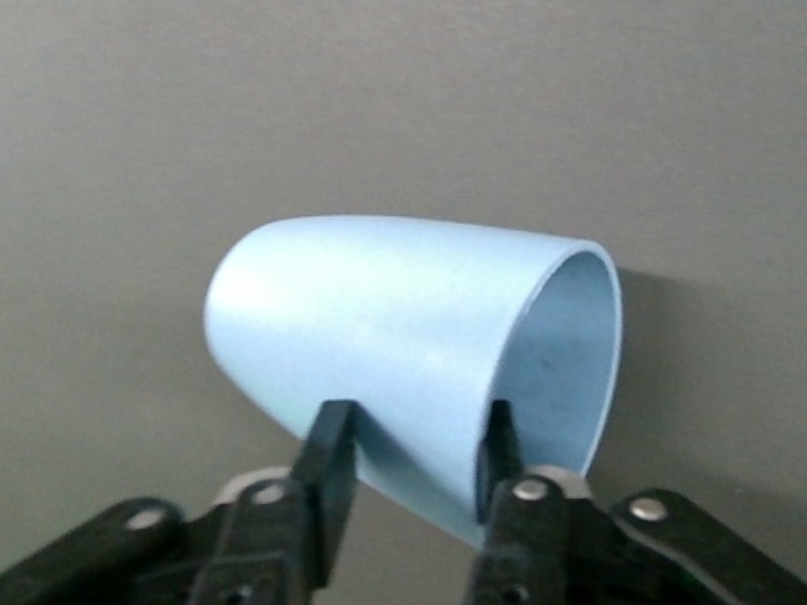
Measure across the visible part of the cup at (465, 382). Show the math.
True size ≈ 11.1 cm
Opposite edges: (210, 347), (609, 403)
Size in the image = √((609 - 210)² + (403 - 347)²) = 403 px
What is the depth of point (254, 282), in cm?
18.1
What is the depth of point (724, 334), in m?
0.191
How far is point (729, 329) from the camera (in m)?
0.191
